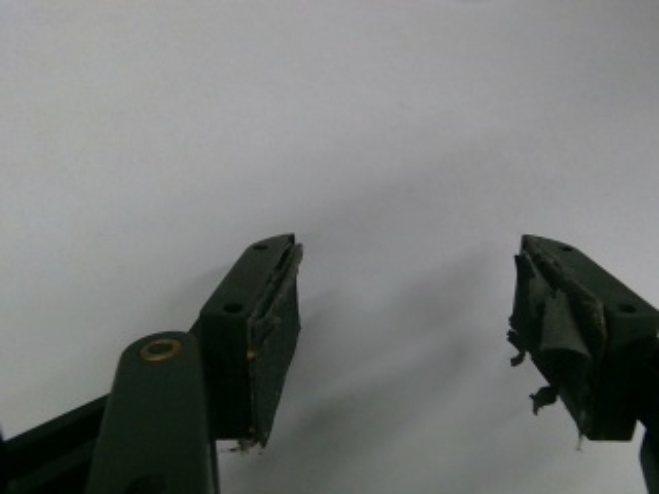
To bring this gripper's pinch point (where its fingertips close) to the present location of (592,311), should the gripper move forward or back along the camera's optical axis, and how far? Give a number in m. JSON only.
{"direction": "back", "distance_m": 0.043}

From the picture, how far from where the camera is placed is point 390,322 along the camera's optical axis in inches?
4.59

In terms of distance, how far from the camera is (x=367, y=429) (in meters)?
0.10

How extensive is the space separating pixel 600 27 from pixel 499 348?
5.80 inches

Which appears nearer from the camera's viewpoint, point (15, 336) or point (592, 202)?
point (15, 336)

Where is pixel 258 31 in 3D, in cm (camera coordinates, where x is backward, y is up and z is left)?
(-15.9, 7.6, 2.4)

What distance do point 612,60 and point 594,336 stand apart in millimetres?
149

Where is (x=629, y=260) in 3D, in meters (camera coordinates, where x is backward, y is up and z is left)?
(-0.128, -0.004, -0.092)

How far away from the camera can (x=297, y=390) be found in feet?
0.36

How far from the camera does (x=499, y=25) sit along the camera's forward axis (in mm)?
169

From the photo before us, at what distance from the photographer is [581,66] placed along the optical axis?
163 millimetres

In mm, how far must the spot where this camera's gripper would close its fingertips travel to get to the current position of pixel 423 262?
14

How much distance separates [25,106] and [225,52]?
0.06 metres

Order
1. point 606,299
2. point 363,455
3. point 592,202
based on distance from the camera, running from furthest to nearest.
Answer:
point 592,202, point 363,455, point 606,299

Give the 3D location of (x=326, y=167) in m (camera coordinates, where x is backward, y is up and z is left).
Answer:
(-0.136, 0.024, 0.001)

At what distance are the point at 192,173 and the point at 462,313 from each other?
0.09 meters

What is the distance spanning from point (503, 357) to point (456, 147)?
0.07 meters

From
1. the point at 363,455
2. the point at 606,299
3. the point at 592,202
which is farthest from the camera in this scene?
the point at 592,202

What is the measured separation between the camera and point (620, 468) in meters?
0.10

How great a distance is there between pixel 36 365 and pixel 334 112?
10.6cm

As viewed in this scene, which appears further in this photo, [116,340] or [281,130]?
[281,130]

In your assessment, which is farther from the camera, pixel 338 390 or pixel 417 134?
pixel 417 134

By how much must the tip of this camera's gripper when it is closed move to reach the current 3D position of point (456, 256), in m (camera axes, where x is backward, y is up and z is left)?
(-0.014, 0.005, -0.016)

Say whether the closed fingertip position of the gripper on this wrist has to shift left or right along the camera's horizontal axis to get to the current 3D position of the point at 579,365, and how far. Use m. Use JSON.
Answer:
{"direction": "right", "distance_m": 0.021}

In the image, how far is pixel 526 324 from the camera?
0.09 m

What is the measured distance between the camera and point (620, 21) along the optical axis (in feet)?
0.58

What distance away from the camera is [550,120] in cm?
15.0
